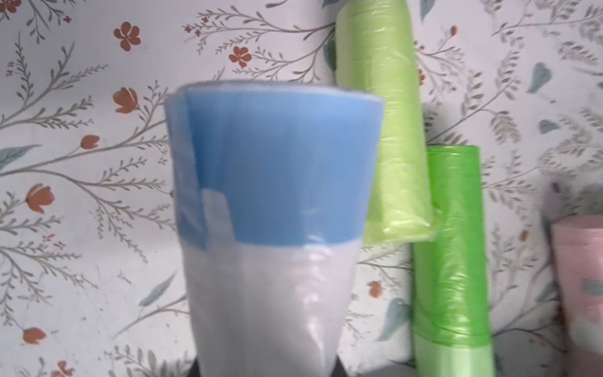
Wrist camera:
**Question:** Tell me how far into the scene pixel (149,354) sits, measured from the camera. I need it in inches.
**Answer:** Roughly 8.5 inches

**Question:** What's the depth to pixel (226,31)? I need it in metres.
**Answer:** Roughly 0.231 metres

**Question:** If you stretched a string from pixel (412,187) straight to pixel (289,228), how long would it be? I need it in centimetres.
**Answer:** Roughly 17.0 centimetres

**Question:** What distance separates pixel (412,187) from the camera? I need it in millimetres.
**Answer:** Roughly 222 millimetres

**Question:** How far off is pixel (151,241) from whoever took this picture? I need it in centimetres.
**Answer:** Roughly 21.6 centimetres

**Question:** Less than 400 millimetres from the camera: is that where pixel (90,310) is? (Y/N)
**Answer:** Y

